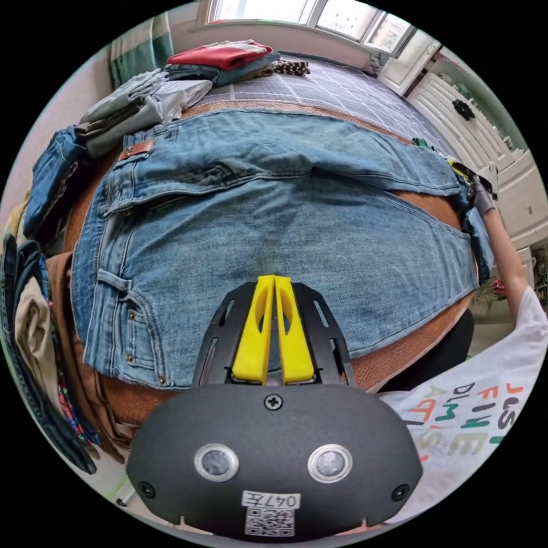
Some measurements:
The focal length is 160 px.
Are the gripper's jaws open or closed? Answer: The gripper's jaws are closed or very nearly closed.
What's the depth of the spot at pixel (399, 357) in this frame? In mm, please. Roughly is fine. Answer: Roughly 335 mm.
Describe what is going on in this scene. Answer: A gripper is held over clothing laid out on a brown surface in a bright room. Stacks of folded clothes sit around it, and a person in a white shirt with colorful lettering is at the right. A window and white furniture are in the background.
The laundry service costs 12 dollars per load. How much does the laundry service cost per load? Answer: It costs 12 dollars per load.
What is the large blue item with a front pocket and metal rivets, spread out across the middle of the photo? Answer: It is a pair of blue denim jeans.
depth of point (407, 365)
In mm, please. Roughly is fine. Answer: Roughly 341 mm.
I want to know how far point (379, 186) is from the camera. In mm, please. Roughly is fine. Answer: Roughly 392 mm.
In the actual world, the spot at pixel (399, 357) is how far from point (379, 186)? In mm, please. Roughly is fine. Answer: Roughly 509 mm.
